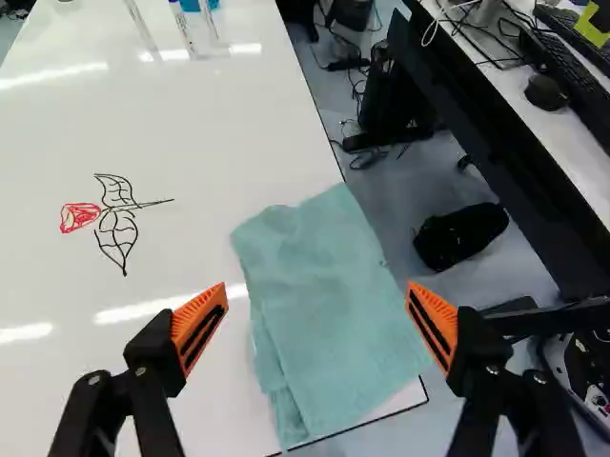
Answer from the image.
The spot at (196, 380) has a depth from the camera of 0.232 m.
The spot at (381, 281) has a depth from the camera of 0.262 m.
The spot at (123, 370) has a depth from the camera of 0.231 m.
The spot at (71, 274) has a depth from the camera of 0.269 m.
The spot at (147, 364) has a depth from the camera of 0.101 m.
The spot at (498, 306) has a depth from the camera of 1.055 m.
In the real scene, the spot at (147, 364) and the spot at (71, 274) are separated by 0.275 m, point to point.
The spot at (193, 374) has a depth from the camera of 0.234 m.
